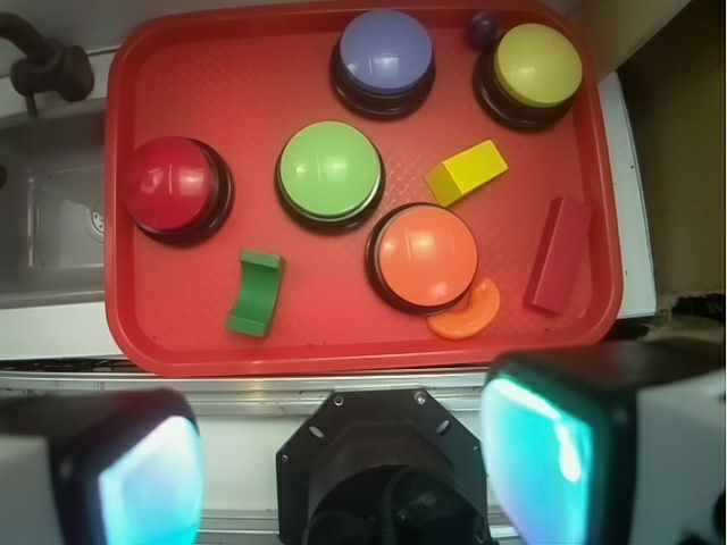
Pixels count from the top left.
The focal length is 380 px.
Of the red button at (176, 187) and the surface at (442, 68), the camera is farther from the surface at (442, 68).
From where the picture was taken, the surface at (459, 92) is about 0.310 m away.
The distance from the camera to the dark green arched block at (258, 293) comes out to 0.278 m.
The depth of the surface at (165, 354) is 0.285 m.
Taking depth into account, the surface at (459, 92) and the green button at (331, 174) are 0.139 m apart.
